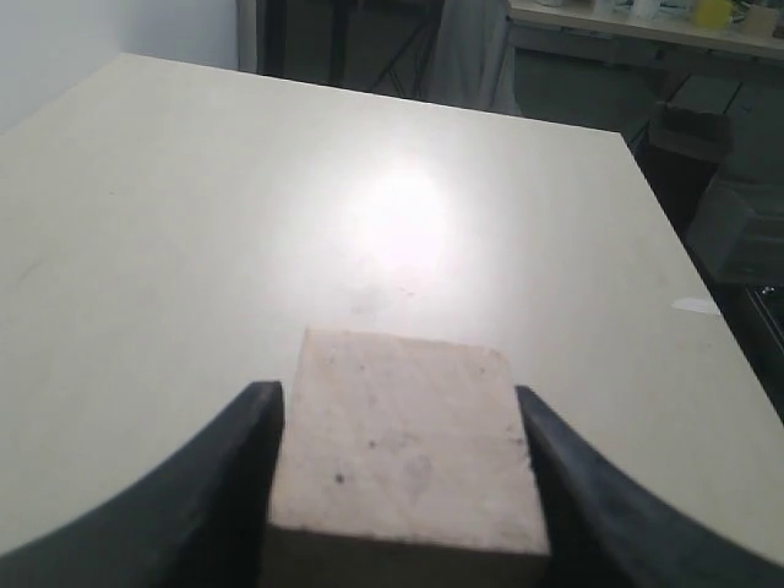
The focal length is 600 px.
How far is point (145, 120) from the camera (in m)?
0.680
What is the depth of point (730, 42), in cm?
146.8
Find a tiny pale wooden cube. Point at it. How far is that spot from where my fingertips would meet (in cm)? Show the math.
Where the fingertips would meet: at (398, 427), depth ≈ 12.0 cm
Tiny pale wooden cube: at (404, 486), depth ≈ 8.6 cm
Forward = object depth - fingertip depth = 8.6 - 12.0 = -3.4 cm
Right of the fingertips ≈ 0.0 cm
Down from the fingertips ≈ -0.1 cm
Distance = √(forward² + right² + down²) = √((-3.4)² + 0.0² + (-0.1)²) = 3.4 cm
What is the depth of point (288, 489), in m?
0.085
